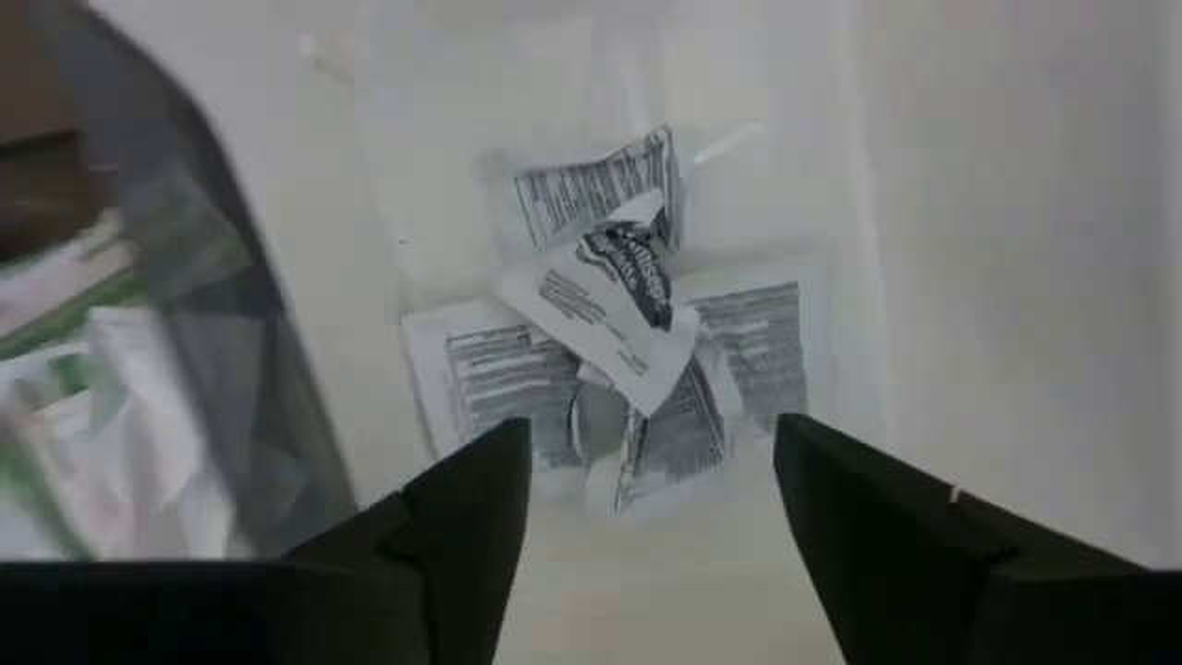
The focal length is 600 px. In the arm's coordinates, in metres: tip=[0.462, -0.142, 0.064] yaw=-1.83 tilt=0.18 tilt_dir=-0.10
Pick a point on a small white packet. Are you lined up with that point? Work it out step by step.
Small white packet: at (588, 289)
Spot straight below the gripper: (639, 381)
Error right in the picture ≈ -0.012 m
Error up in the picture ≈ 0.023 m
Picture right, in the arm's axes = (cos(yaw), sin(yaw)) = (cos(-1.83), sin(-1.83)) = (-0.256, -0.967)
Picture up, in the arm's axes = (-sin(yaw), cos(yaw)) = (0.967, -0.256)
Move = error right * picture right + error up * picture up = -0.012 * (-0.256, -0.967) + 0.023 * (0.967, -0.256) = (0.025, 0.006) m
New position = tip + move = (0.462, -0.142) + (0.025, 0.006) = (0.487, -0.136) m
Distance to move = sqrt(0.025^2 + 0.006^2) = 0.026 m
Lined up (within 0.02 m)? 0.026 >= 0.02, so no
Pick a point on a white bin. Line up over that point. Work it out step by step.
White bin: at (929, 135)
Spot straight below the gripper: (639, 381)
Error right in the picture ≈ 0.072 m
Error up in the picture ≈ 0.060 m
Picture right, in the arm's axes = (cos(yaw), sin(yaw)) = (cos(-1.83), sin(-1.83)) = (-0.256, -0.967)
Picture up, in the arm's axes = (-sin(yaw), cos(yaw)) = (0.967, -0.256)
Move = error right * picture right + error up * picture up = 0.072 * (-0.256, -0.967) + 0.060 * (0.967, -0.256) = (0.040, -0.085) m
New position = tip + move = (0.462, -0.142) + (0.040, -0.085) = (0.502, -0.227) m
Distance to move = sqrt(0.040^2 + (-0.085)^2) = 0.094 m
Lined up to begin with (within 0.02 m)? 0.094 >= 0.02, so no
